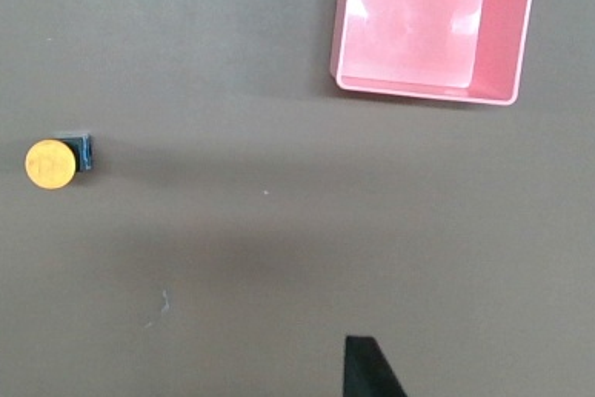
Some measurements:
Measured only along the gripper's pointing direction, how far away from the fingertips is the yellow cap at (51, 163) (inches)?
approximately 11.9 inches
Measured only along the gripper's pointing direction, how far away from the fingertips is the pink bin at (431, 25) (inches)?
approximately 14.8 inches
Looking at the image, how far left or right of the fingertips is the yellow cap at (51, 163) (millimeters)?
left: 113 millimeters
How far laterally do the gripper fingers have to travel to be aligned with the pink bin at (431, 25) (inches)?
right: 8.1 inches
